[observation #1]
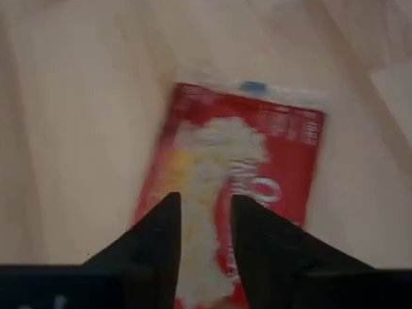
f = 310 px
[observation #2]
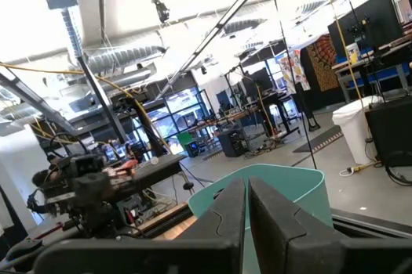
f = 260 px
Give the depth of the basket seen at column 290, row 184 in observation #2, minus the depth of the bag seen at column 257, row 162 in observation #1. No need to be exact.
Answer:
11 inches
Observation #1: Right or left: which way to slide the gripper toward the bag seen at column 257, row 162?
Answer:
Right
